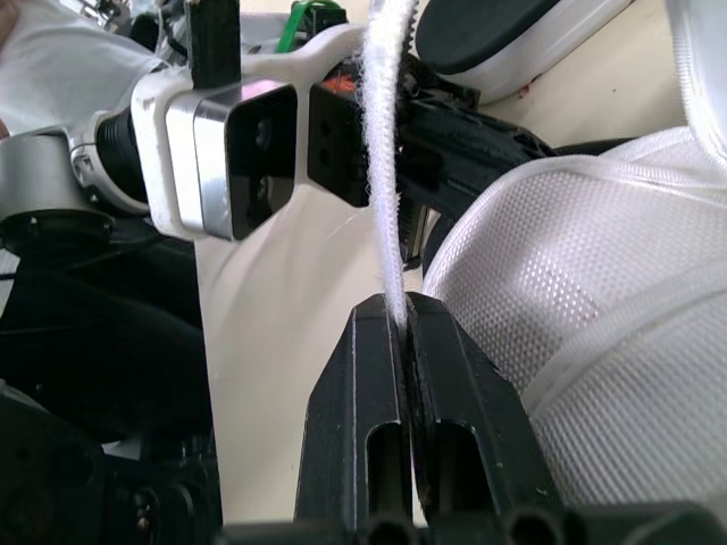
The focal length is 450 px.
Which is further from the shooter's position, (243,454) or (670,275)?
(243,454)

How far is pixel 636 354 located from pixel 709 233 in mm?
37

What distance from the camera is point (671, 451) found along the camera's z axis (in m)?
0.067

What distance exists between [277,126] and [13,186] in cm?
19.2

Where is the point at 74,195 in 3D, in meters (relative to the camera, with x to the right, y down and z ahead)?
(-0.161, -0.043, 0.243)

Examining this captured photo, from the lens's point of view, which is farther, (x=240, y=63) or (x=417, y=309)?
(x=240, y=63)

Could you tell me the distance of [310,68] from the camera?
14.9 centimetres

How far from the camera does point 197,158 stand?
11.6 centimetres

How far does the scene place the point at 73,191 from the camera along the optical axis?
242mm

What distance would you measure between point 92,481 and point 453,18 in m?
0.361

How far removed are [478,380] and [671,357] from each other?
35 millimetres

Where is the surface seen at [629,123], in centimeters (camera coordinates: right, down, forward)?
(9.4, -5.4, 15.7)

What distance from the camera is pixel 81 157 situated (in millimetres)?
233

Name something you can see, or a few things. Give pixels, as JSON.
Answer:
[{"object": "fuzzy white strap", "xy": [383, 136]}]

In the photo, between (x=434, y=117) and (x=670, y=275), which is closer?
(x=670, y=275)

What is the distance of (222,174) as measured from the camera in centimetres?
11.7

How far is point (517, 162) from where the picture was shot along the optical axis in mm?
122

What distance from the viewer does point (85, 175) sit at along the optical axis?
23.7 cm
